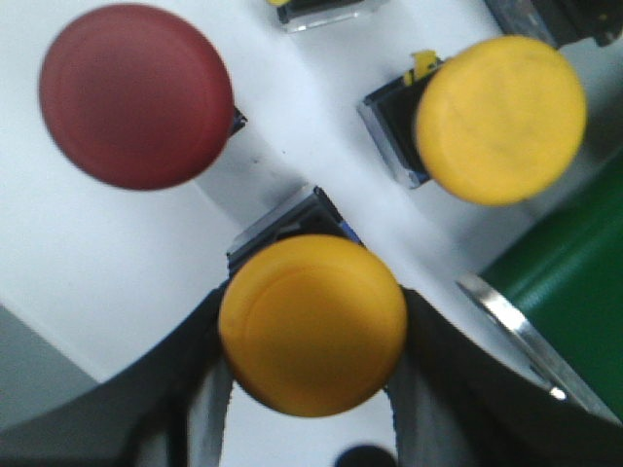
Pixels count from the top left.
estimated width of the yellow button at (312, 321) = 40 millimeters.
